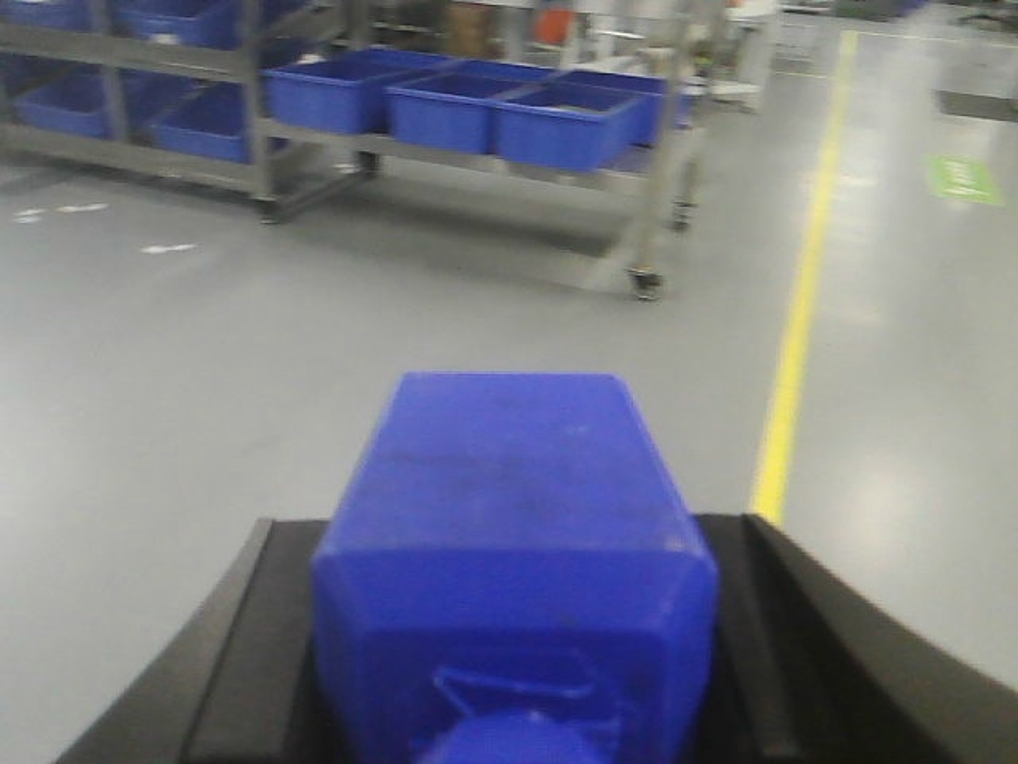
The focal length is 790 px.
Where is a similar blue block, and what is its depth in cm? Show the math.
Pixel: (514, 572)
Opposite edges: (314, 569), (714, 569)
Span in pixels = 714 - 314 = 400 px
True span ≈ 4.1 cm
Distance from the camera = focal length × true span / span in pixels = 790 × 4.1 / 400 = 8.1 cm
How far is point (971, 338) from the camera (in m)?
2.334
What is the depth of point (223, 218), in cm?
308.2
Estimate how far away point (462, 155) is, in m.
2.510
